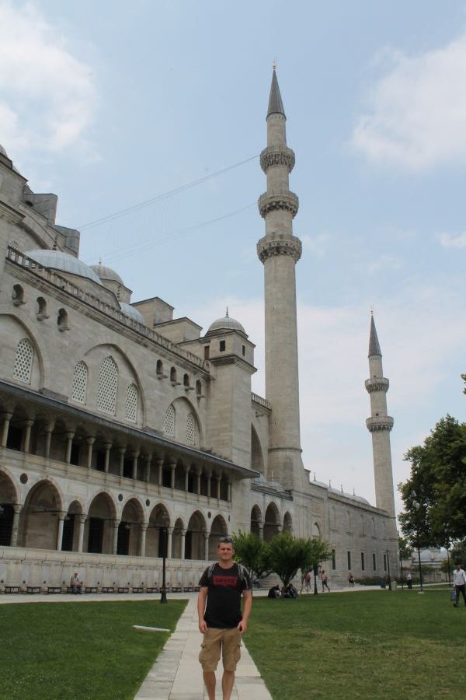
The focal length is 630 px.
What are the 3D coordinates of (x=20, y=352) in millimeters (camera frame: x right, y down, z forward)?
(-8874, 114, 26234)

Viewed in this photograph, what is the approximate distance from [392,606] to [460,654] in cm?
1206

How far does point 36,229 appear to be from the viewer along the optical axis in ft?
116

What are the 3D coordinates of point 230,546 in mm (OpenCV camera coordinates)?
(-26, 1875, 6004)

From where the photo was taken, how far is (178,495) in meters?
32.9

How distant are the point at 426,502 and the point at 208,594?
44797 mm

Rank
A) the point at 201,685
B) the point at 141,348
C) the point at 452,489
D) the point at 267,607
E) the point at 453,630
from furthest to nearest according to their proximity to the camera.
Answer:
the point at 141,348, the point at 452,489, the point at 267,607, the point at 453,630, the point at 201,685

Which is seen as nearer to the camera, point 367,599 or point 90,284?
point 367,599

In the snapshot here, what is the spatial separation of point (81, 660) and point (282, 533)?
784 inches

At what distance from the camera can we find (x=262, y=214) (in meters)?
51.3

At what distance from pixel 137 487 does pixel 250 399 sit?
46.5 ft

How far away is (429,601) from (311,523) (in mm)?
26551

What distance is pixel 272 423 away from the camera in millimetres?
47469

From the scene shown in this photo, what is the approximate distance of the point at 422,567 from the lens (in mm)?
76500

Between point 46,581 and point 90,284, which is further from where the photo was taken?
point 90,284

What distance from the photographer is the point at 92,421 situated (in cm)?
2584

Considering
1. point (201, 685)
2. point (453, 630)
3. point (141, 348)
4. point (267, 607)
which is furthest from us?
point (141, 348)

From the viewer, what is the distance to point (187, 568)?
3044cm

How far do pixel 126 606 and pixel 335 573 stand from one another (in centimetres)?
4278

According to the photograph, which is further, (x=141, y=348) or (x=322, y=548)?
(x=141, y=348)

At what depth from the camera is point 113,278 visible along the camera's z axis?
46.3 meters

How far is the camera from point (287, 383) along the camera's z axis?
47.1 metres

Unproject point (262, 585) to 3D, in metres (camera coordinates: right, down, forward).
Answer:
(1.81, 14.64, 39.12)
